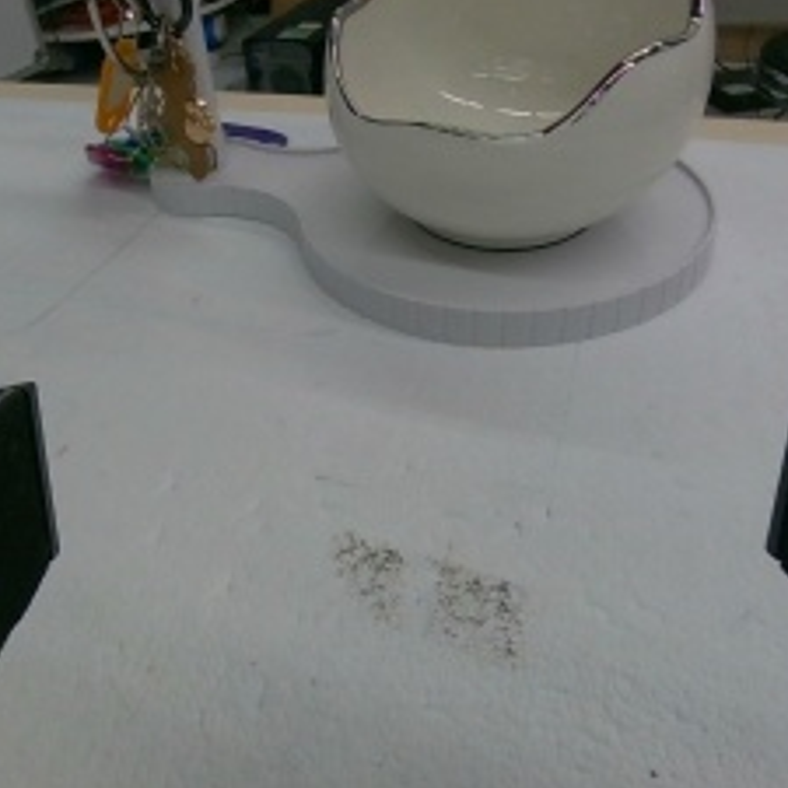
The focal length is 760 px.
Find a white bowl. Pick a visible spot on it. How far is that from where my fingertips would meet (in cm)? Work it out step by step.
Where the fingertips would meet: pixel (389, 425), depth ≈ 11.2 cm
White bowl: pixel (516, 82), depth ≈ 31.6 cm
Forward = object depth − fingertip depth = 31.6 − 11.2 = 20.4 cm
Right of the fingertips ≈ 6.9 cm
Down from the fingertips ≈ -13.1 cm
Straight-line distance = √(forward² + right² + down²) = √(20.4² + 6.9² + (-13.1)²) = 25.2 cm
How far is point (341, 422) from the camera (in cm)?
24.3
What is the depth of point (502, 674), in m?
0.174
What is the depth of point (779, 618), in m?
0.179
